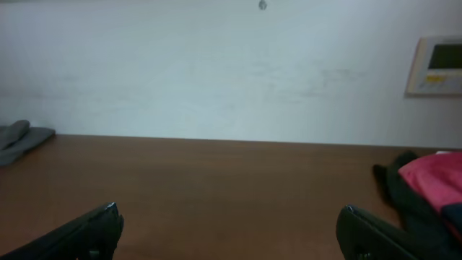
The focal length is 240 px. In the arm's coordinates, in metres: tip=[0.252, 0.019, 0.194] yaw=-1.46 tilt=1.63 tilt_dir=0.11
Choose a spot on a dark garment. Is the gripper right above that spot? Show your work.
Dark garment: pixel (422, 223)
Where the gripper would land: below the picture
Error right in the picture ≈ 0.275 m
Error up in the picture ≈ 0.191 m
Picture right, in the arm's axes = (cos(yaw), sin(yaw)) = (cos(-1.46), sin(-1.46)) = (0.111, -0.994)
Picture up, in the arm's axes = (-sin(yaw), cos(yaw)) = (0.994, 0.111)
Move = error right * picture right + error up * picture up = 0.275 * (0.111, -0.994) + 0.191 * (0.994, 0.111) = (0.220, -0.252) m
Target = tip + move = (0.252, 0.019) + (0.220, -0.252) = (0.472, -0.233) m
Length of the move = sqrt(0.220^2 + (-0.252)^2) = 0.335 m
Lined up (within 0.02 m)? 0.335 >= 0.02, so no
